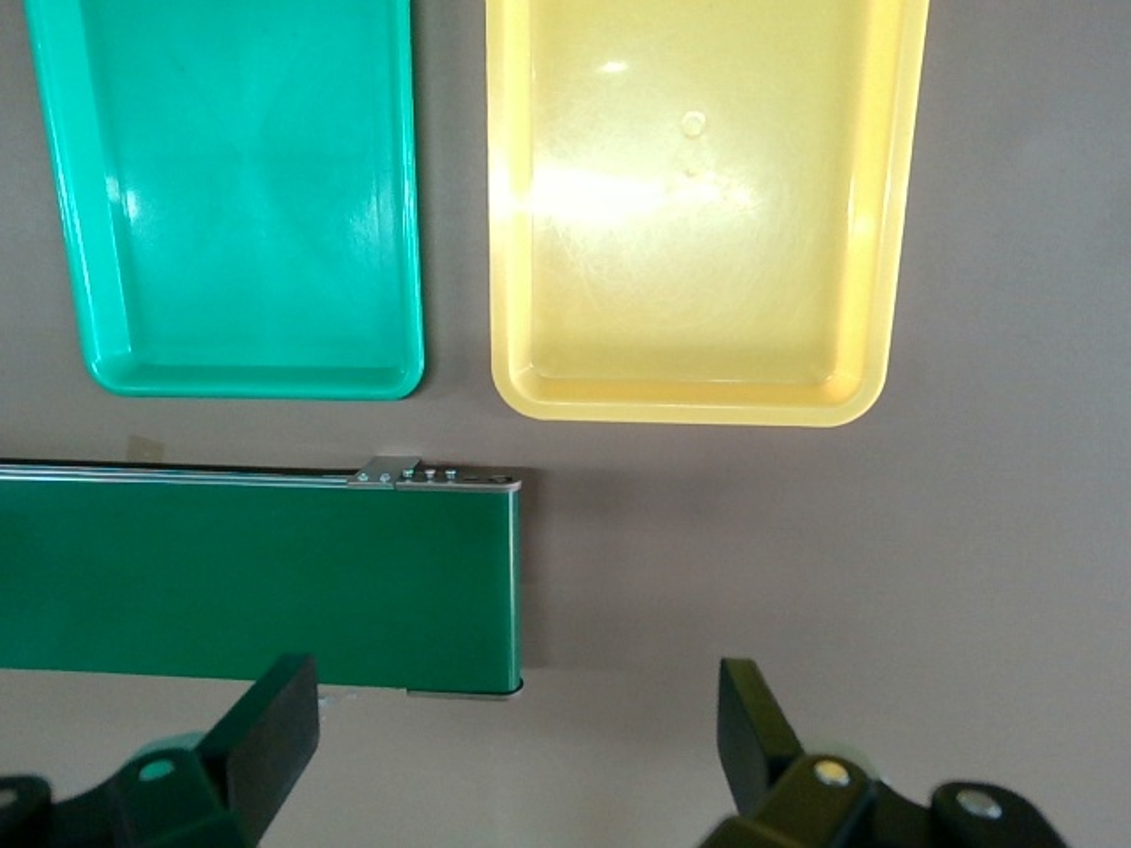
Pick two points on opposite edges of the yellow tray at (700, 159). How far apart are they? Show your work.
Physical span ~ 26.2 cm
Opposite edges: (492, 212), (903, 212)
Span in the image = 903 - 492 = 411 px
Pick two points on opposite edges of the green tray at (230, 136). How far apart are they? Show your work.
Physical span ~ 25.0 cm
Opposite edges: (60, 205), (415, 191)
Span in the image = sqrt((415 - 60)**2 + (205 - 191)**2) = 355 px
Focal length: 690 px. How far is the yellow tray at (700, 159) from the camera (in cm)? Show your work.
Distance from the camera = focal length * physical span / span in the image = 690 * 26.2 / 411 = 44.0 cm
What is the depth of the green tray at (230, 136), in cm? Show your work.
Distance from the camera = focal length * physical span / span in the image = 690 * 25.0 / 355 = 48.6 cm
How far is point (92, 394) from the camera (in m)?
0.526
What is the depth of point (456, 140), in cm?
46.1
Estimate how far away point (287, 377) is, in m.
0.498
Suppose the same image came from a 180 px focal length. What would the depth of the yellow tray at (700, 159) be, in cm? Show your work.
Distance from the camera = focal length * physical span / span in the image = 180 * 26.2 / 411 = 11.5 cm
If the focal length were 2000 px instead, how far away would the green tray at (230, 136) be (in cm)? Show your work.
Distance from the camera = focal length * physical span / span in the image = 2000 * 25.0 / 355 = 140.8 cm
